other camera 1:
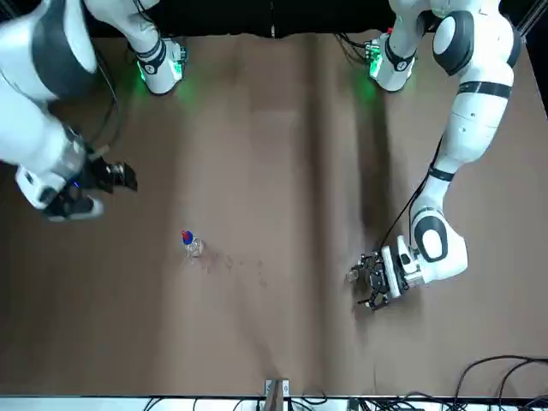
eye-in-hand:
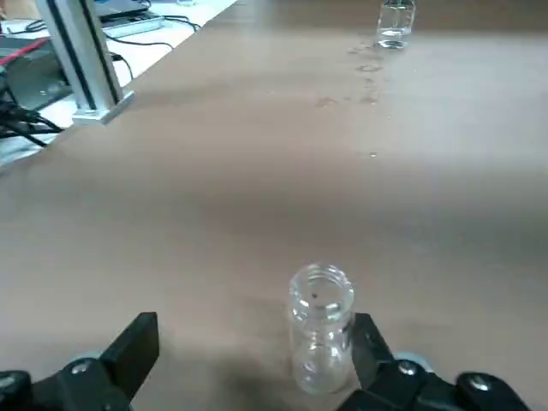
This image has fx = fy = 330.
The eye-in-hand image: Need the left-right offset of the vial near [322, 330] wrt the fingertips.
Right 2.9cm

